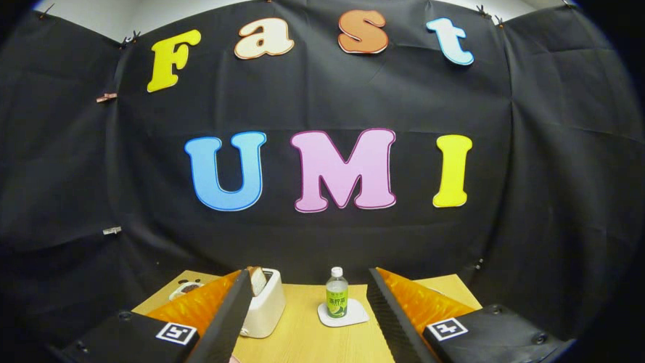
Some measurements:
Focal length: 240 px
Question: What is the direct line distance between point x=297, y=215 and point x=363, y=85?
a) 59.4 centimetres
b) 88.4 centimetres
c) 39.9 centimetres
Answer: a

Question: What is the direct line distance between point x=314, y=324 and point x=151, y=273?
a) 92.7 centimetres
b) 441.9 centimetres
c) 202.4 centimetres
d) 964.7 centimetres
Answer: a

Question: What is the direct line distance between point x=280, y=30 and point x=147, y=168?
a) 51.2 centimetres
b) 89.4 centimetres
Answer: b

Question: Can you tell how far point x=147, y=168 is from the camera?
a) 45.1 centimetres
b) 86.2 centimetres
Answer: b

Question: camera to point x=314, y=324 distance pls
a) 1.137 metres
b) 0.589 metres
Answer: b

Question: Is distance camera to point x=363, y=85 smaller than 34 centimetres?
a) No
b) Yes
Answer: a

